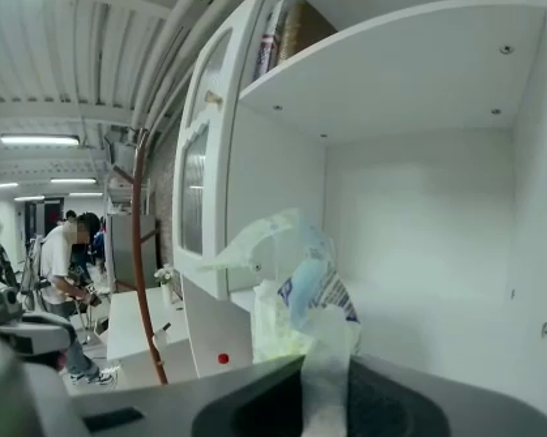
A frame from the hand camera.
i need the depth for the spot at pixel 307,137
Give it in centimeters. 40.7 cm
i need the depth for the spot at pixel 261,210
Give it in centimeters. 34.3 cm
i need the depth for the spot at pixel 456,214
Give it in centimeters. 23.9 cm
